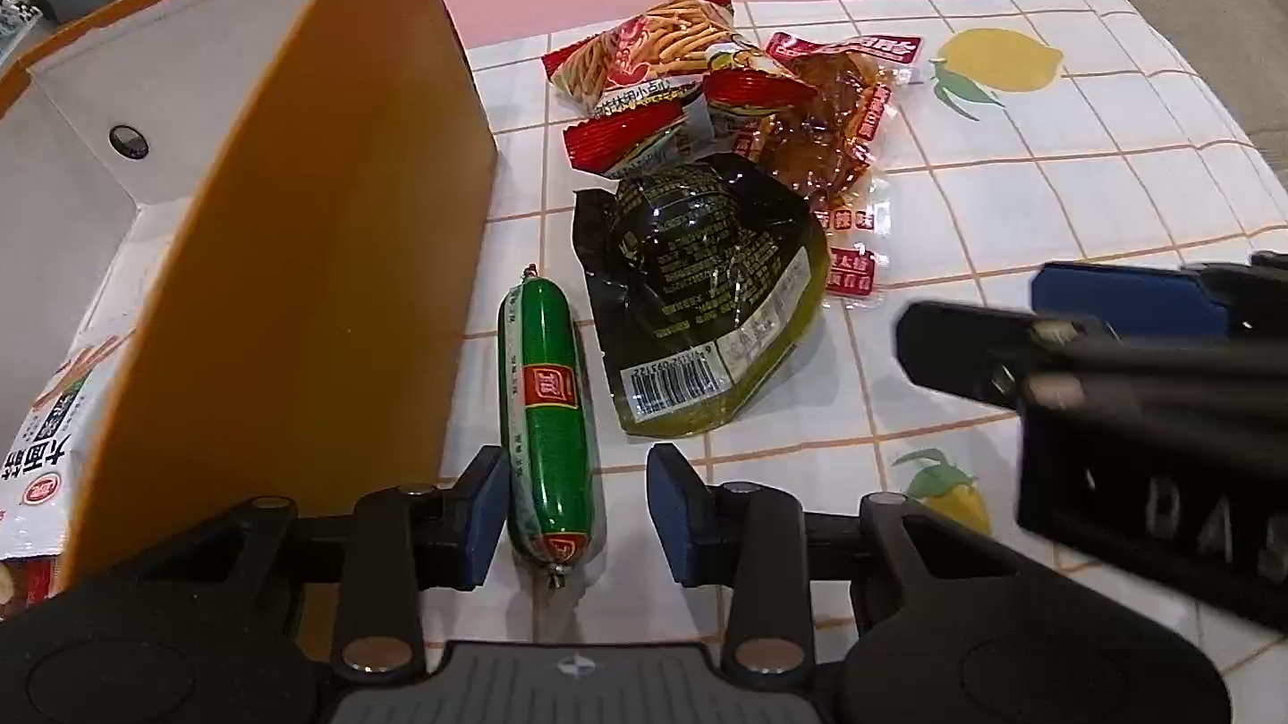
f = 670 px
> I'd like to know the width of the dark green pouch at x=703, y=296. I need it in millimeters.
66 millimetres
> How about the green sausage stick at x=551, y=421, does it exceed 60 millimetres across? Write 1 for yes and 0 for no.
0
> Which is farther from the spot the photo was taken from, the orange box at x=323, y=242 or the green sausage stick at x=551, y=421?
The green sausage stick
> What's the distance to the white packet at x=41, y=466 from the camera position? I need it in millimeters.
175 millimetres
